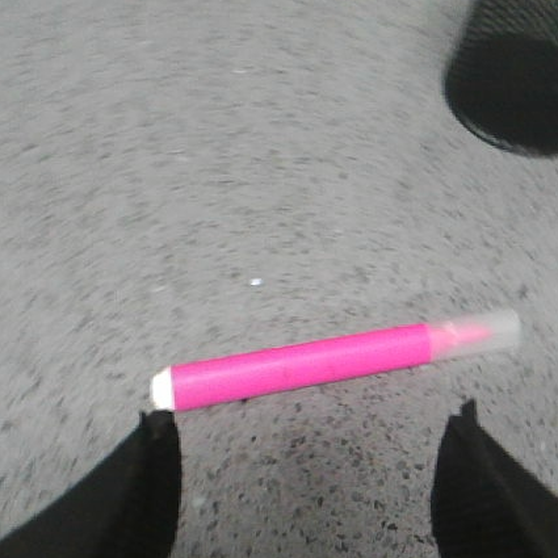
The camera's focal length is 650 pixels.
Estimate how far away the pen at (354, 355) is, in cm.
23.4
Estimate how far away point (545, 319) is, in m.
0.255
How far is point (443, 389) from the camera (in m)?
0.237
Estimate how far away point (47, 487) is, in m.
0.207
